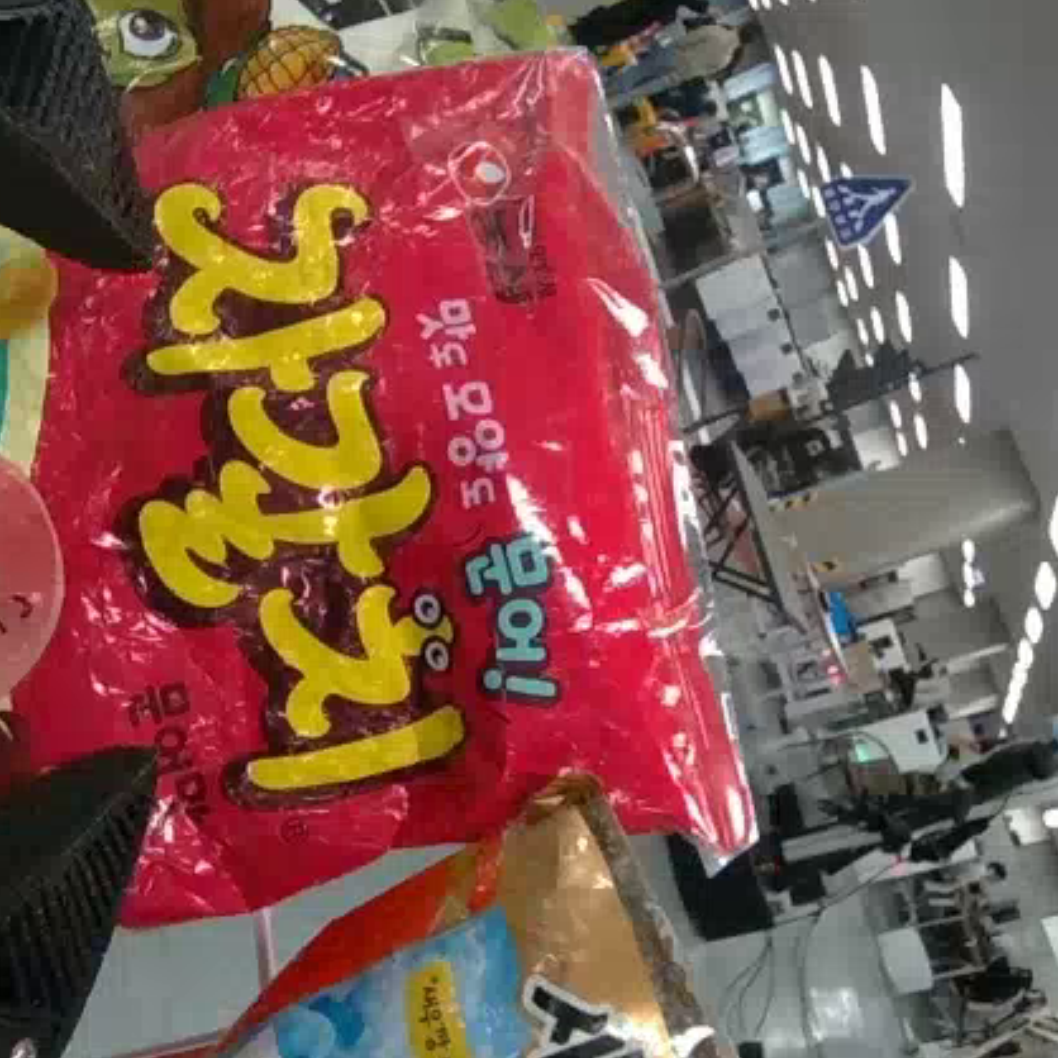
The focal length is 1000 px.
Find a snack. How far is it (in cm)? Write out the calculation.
Location: (297, 510)
Endpoints: (151, 135), (254, 903)
Span in pixels = sqrt((254 - 151)^2 + (903 - 135)^2) = 775 px
Real span: about 15.7 cm
Depth = focal length * real span / span in pixels = 1000 * 15.7 / 775 = 20.3 cm
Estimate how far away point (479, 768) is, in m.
0.186
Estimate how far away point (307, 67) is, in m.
0.240
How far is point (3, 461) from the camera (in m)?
0.181
